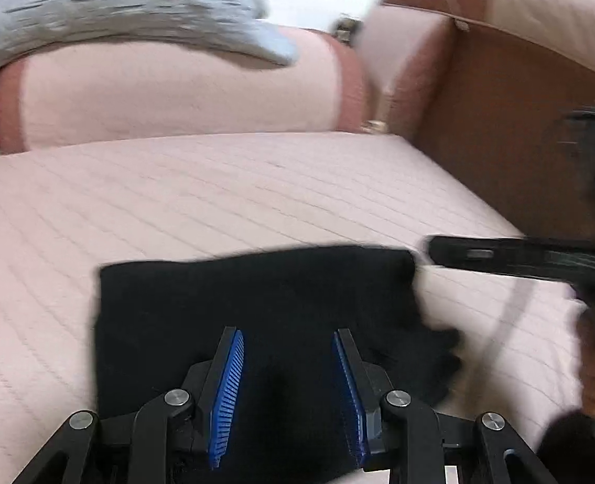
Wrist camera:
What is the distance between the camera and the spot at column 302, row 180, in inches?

17.0 inches

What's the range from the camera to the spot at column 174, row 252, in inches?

10.8 inches

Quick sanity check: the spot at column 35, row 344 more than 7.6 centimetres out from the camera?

yes

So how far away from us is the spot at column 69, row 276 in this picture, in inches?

8.8 inches

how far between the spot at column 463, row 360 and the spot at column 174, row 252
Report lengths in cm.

27.0 centimetres

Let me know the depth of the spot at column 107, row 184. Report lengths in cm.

34.3 centimetres

